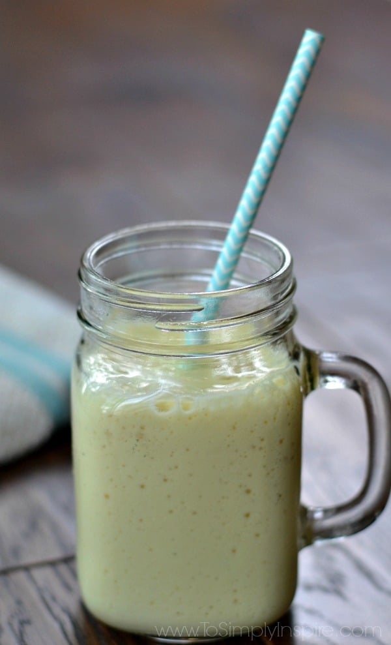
dist the spot at pixel (97, 328) to the light blue straw seen at (266, 160): 7.9 cm
depth of the light blue straw seen at (266, 160): 47.6 cm
the jar rim seen at (171, 227) distance to camera: 52.6 cm
the yellow smoothie seen at (188, 490) observed depth: 47.0 cm
depth at the spot at pixel (387, 420): 50.5 cm
the spot at pixel (293, 496) camera depth: 49.3 cm
the spot at pixel (251, 351) z-depth: 47.7 cm
